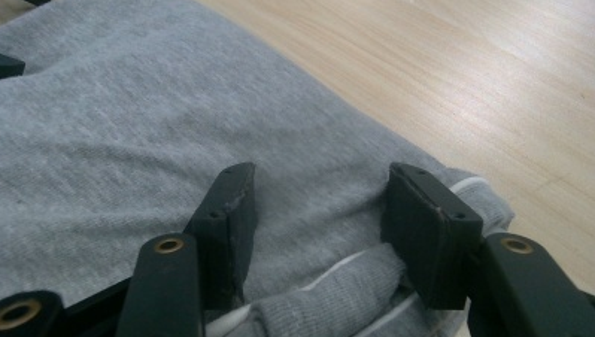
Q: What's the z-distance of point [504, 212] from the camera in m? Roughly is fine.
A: 0.10m
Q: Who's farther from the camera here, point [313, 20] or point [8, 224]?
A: point [313, 20]
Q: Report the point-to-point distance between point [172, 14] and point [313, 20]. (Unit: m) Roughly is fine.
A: 0.08m
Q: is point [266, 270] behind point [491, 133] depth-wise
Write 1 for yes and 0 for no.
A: 0
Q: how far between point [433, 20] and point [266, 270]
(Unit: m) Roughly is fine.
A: 0.18m
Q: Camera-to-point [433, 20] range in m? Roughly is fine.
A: 0.20m
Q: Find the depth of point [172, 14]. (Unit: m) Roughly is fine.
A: 0.17m
